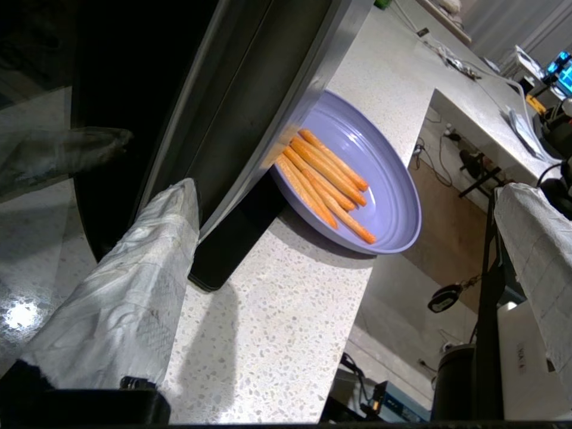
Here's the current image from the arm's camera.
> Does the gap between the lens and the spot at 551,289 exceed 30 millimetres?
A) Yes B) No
A
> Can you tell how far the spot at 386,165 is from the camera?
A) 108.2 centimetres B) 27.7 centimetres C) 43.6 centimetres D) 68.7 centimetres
C
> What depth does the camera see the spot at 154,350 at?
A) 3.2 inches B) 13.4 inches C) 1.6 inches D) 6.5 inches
A
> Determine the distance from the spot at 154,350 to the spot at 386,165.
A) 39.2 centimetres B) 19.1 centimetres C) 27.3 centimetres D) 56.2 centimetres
A
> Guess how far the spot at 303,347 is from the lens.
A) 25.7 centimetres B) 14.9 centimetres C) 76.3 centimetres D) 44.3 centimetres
A
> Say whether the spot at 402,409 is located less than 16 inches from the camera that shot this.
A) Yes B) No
B
